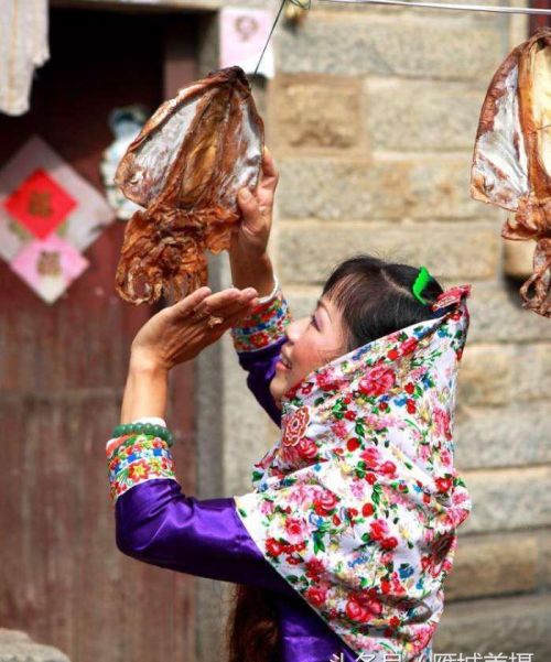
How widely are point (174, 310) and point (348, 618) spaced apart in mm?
625

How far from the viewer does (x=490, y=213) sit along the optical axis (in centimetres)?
948

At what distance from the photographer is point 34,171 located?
8.80m

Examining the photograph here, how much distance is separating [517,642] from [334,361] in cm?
534

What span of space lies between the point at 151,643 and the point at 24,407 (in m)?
1.08

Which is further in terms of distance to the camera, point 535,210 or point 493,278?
point 493,278

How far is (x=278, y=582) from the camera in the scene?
4.44 meters

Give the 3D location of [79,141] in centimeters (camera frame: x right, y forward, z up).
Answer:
(-69, 888, 66)

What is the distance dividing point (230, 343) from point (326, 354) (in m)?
3.97

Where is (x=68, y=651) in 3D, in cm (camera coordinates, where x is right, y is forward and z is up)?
(-74, 909, -115)

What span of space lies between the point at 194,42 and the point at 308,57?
1.33 feet

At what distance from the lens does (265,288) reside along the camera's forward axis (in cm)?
545

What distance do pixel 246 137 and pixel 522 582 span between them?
516cm

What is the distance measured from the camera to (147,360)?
4512 mm

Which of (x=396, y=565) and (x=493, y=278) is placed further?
(x=493, y=278)

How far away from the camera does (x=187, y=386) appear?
360 inches

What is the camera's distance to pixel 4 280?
8.79 m

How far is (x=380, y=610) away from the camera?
4.51m

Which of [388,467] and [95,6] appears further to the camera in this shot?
[95,6]

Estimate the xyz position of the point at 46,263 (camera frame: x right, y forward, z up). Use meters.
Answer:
(-0.80, 8.87, 0.24)

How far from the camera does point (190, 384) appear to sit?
9.13 metres
